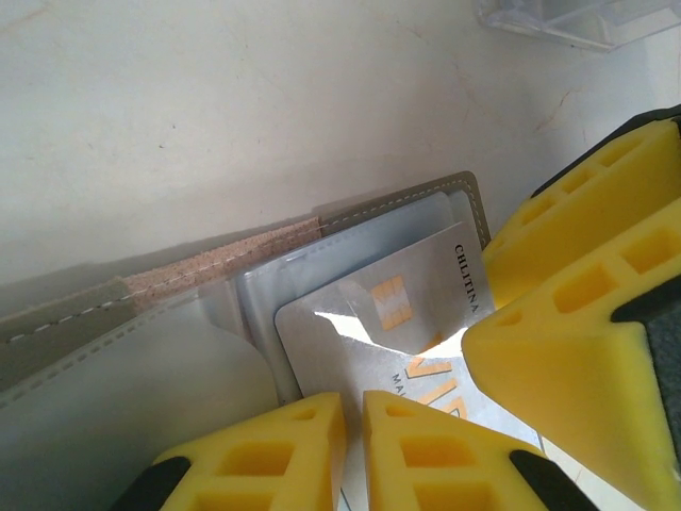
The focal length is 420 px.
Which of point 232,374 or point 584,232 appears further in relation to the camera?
point 584,232

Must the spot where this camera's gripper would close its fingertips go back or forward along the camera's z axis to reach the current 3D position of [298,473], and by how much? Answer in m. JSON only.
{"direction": "back", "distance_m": 0.035}

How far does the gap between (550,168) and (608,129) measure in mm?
52

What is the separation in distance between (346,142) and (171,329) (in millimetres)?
57

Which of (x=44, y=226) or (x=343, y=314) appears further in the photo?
(x=343, y=314)

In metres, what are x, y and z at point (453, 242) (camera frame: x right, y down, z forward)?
(0.028, -0.003, 0.106)

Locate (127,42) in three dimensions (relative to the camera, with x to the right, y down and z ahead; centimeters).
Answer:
(-3.8, -3.8, 7.3)

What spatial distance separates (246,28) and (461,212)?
0.240ft

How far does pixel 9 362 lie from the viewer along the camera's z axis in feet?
0.205

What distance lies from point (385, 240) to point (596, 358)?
0.052m

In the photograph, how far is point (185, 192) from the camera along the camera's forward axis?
78 mm

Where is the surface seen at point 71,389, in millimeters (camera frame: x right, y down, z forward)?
(-43, 22, 67)

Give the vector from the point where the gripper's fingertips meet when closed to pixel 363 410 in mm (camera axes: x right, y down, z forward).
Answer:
(3, -1, -4)

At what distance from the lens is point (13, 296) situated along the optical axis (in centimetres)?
6.3

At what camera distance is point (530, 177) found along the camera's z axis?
142mm

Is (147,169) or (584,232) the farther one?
(584,232)

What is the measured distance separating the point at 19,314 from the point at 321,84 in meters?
0.073

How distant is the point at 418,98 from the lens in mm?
113

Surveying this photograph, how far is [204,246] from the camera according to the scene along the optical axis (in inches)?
3.14

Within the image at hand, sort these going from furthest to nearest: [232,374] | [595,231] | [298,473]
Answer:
[595,231], [232,374], [298,473]

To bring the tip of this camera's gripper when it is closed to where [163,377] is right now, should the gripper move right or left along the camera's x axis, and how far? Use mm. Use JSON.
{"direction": "left", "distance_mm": 33}

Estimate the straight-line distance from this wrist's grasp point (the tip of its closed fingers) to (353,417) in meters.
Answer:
0.002

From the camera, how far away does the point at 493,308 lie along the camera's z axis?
113 millimetres

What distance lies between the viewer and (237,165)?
84 millimetres

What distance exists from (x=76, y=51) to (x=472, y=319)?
0.336 ft

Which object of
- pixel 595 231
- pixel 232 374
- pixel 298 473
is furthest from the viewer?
pixel 595 231

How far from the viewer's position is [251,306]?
8.4 centimetres
